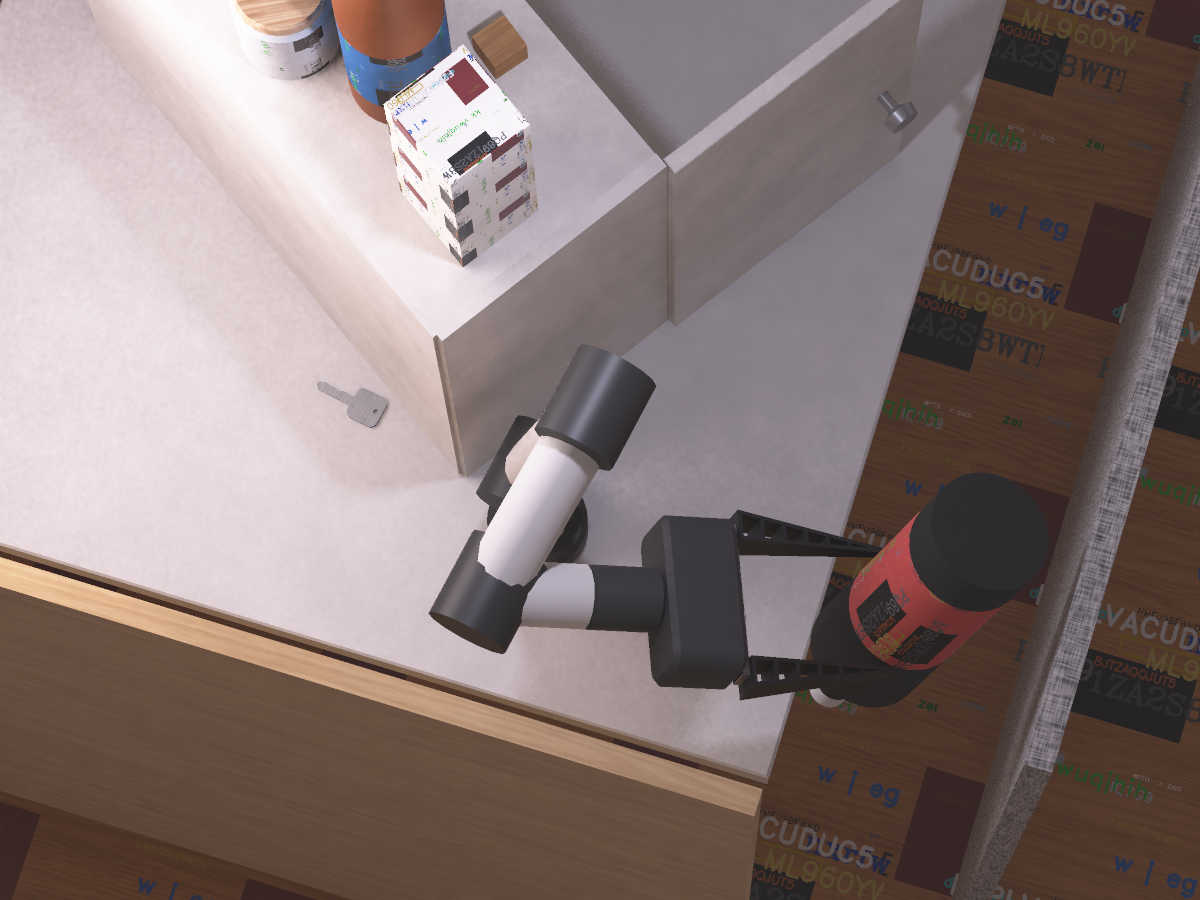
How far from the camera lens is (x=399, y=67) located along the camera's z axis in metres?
3.178

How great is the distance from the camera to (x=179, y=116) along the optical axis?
366.5 cm

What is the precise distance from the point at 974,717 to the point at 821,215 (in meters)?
0.865

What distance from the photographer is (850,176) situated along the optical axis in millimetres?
3683

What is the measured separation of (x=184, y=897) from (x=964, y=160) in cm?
105.2

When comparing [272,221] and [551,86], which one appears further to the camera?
[272,221]

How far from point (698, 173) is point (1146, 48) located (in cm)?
135.8

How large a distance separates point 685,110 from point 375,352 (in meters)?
0.344

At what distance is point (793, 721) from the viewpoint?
4.444 meters

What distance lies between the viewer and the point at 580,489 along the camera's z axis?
3176mm

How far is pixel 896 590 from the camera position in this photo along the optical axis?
3.233m

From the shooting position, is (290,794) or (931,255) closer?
(290,794)

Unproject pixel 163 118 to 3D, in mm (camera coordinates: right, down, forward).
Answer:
(-354, -269, 3751)

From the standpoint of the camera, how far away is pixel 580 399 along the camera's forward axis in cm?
314.3

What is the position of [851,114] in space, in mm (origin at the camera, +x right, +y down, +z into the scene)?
(191, -255, 3510)

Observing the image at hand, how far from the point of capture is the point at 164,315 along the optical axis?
3.713m

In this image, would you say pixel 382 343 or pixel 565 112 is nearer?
pixel 565 112

